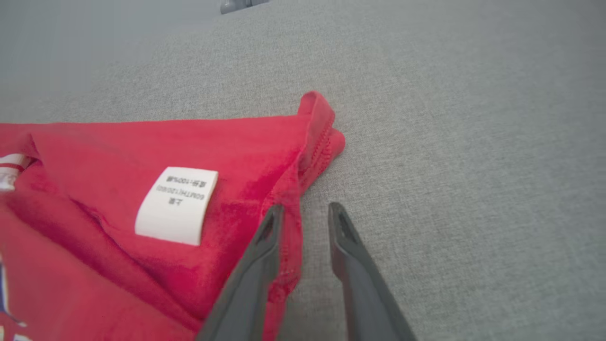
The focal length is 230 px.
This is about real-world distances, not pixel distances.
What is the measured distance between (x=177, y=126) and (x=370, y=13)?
0.632ft

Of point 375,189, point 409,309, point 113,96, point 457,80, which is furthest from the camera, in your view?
point 113,96

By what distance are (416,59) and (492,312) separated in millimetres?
160

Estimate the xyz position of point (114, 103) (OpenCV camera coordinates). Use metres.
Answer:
(-0.162, -0.059, 0.198)

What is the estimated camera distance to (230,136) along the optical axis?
0.452ft

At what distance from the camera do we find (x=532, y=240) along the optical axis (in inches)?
4.16

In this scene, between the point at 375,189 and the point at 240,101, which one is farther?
the point at 240,101

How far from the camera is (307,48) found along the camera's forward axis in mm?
194

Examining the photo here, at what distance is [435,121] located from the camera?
0.142 meters

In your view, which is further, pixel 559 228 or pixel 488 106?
pixel 488 106

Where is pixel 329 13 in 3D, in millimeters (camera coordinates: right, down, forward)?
(27, -150, 219)

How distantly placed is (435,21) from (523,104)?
10.2cm

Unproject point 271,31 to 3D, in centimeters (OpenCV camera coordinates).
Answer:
(-2.8, -13.0, 21.6)

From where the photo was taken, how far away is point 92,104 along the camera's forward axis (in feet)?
0.667

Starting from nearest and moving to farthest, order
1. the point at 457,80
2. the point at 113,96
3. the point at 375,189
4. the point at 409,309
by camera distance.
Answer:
the point at 409,309, the point at 375,189, the point at 457,80, the point at 113,96

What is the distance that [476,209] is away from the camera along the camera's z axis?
11.5cm

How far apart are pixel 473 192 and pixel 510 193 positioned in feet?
0.060

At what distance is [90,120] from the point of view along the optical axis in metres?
0.191

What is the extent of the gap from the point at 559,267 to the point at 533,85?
116mm

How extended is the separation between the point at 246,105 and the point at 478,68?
0.165m

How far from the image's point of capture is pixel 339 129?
14.7cm

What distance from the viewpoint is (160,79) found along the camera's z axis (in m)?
0.204

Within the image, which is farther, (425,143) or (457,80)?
(457,80)
